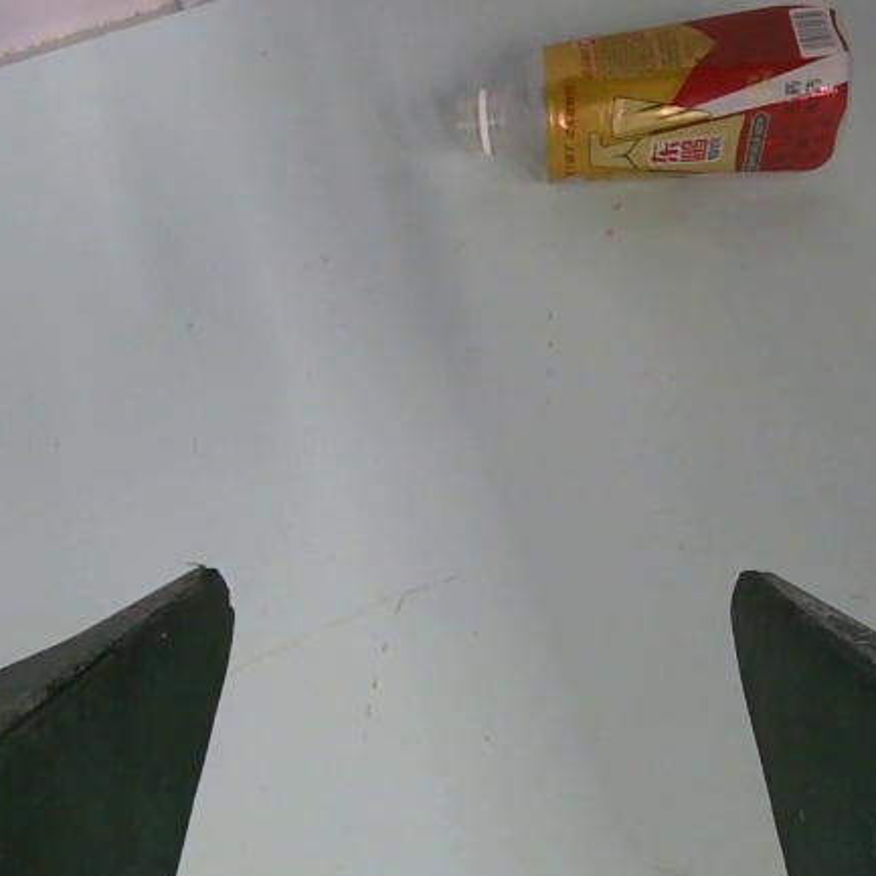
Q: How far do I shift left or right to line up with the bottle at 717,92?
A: 10.7 centimetres right.
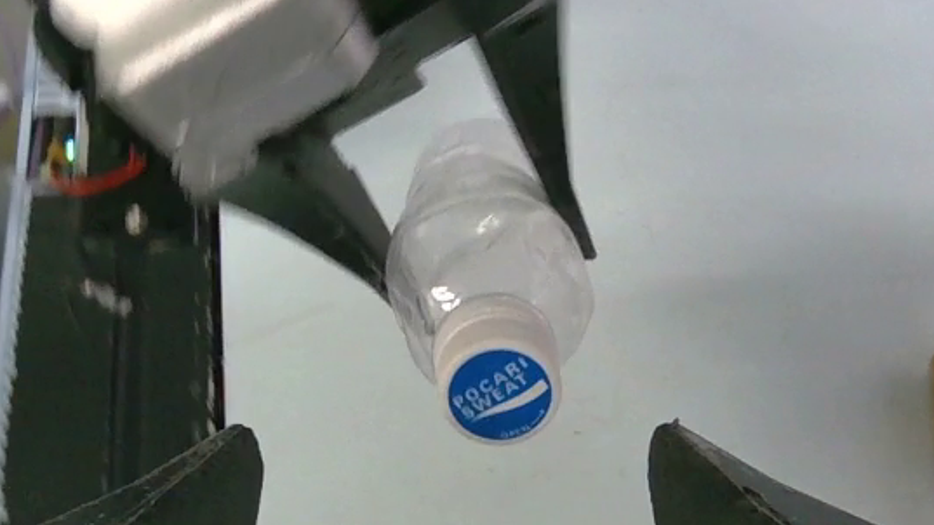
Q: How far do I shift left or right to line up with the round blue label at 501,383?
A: 1.1 centimetres right.
